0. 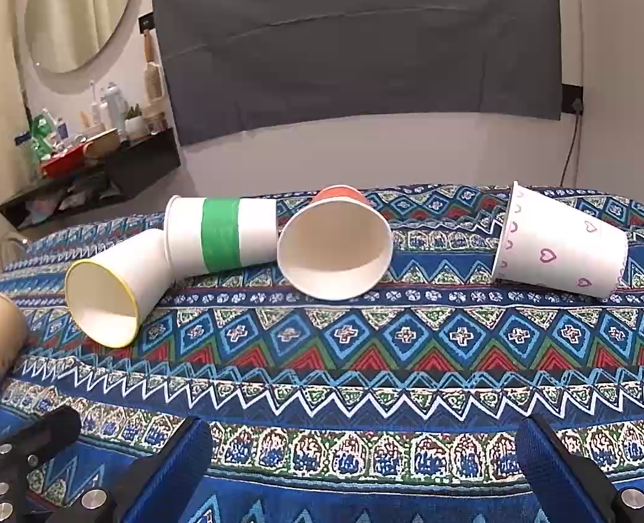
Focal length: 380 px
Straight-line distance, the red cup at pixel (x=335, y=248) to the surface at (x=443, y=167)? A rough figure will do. Roughly 88 centimetres
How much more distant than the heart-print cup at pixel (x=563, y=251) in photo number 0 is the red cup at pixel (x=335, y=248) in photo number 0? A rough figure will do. Roughly 6 centimetres
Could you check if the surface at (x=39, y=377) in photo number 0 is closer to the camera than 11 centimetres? Nope
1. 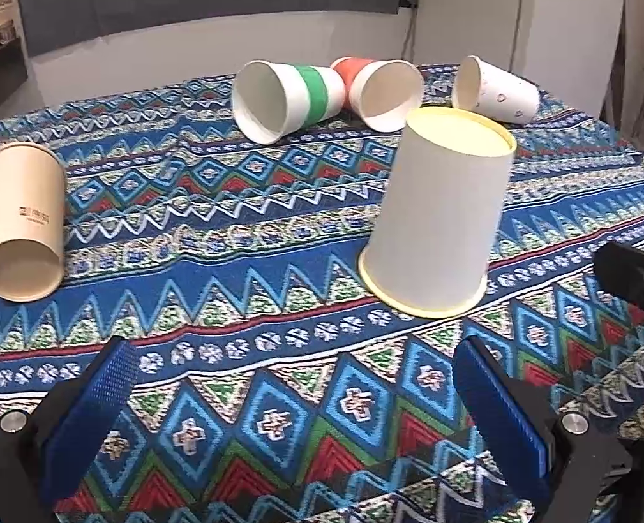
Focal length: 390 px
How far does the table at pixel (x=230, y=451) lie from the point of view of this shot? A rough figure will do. Roughly 14 centimetres
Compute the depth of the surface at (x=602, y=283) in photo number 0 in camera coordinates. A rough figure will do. Roughly 20 centimetres
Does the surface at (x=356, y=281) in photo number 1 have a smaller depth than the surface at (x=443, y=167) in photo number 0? Yep
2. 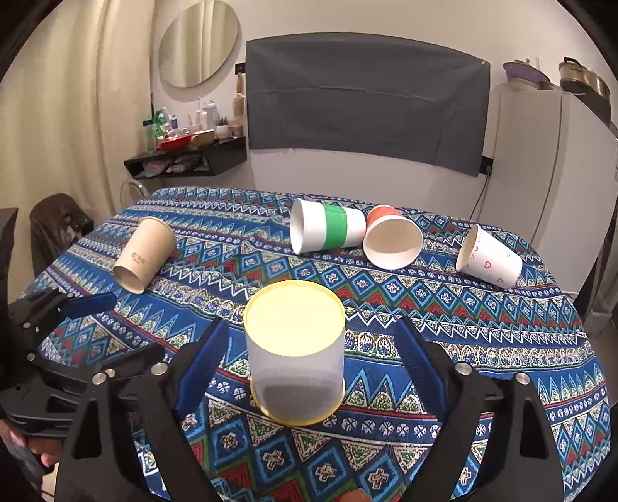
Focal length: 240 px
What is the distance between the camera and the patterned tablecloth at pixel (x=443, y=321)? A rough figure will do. Roughly 22 centimetres
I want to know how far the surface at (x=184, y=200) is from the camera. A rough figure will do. Roughly 50 centimetres
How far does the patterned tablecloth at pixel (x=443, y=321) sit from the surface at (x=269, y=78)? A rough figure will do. Roughly 118 centimetres
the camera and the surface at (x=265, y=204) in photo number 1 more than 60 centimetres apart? Nope
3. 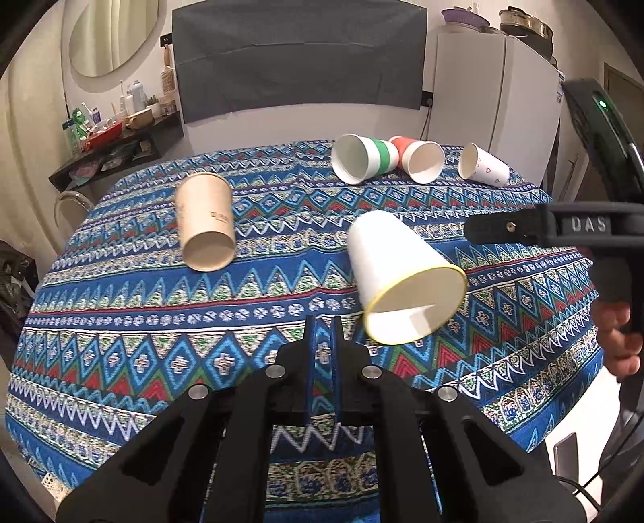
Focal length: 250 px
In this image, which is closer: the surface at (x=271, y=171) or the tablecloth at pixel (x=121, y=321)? The tablecloth at pixel (x=121, y=321)
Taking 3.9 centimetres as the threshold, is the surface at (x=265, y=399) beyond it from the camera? Yep
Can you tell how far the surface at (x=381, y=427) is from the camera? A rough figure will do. Roughly 5 centimetres
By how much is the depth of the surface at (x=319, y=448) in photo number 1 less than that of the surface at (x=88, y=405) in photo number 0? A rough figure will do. 6 centimetres
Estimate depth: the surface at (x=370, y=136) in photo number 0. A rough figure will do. Roughly 103 centimetres
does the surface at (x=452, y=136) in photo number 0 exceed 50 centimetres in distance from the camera Yep
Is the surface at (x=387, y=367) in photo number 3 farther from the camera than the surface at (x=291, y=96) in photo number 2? Nope
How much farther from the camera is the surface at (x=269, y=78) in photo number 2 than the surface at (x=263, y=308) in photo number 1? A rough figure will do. 68 centimetres
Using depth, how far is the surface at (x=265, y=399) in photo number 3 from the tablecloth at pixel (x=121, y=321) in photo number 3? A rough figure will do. Roughly 20 centimetres
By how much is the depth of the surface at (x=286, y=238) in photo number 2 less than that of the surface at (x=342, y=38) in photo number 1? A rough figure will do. 74 centimetres
